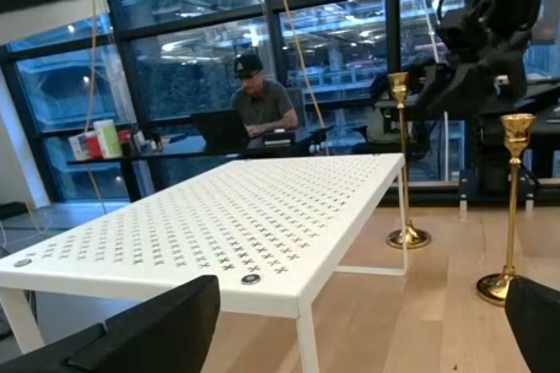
So is the gold candle stick holder @ (490,288) left of the fingers, or right of them? Reply in plain English. Answer: It's right for the gold candle stick holder @ (490,288).
Robot, how far forward along the gripper's axis is the gold candle stick holder @ (490,288) from your fingertips? (Unit: centimeters) Reply in plain English. Answer: 29.9 cm or so.
